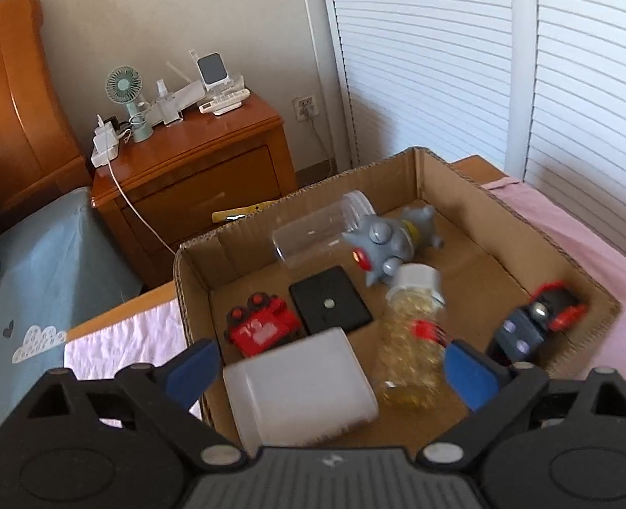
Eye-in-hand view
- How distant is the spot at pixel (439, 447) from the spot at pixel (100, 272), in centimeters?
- 79.8 centimeters.
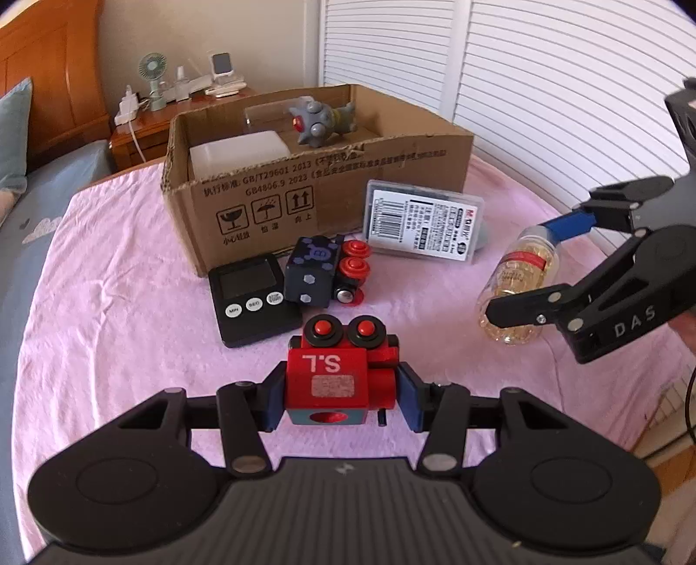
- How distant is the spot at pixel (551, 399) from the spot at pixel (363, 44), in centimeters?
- 110.0 centimeters.
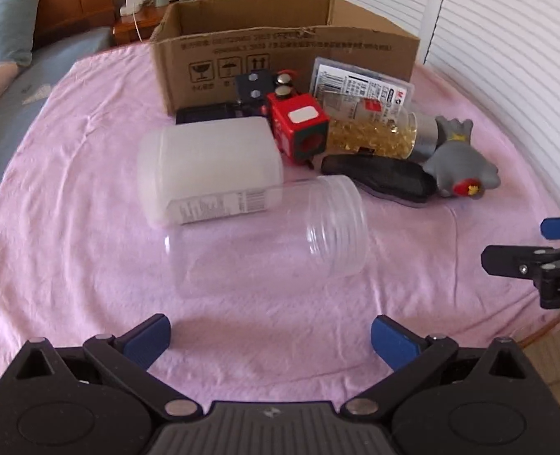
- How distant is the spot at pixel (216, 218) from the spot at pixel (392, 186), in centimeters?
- 12.2 centimeters.
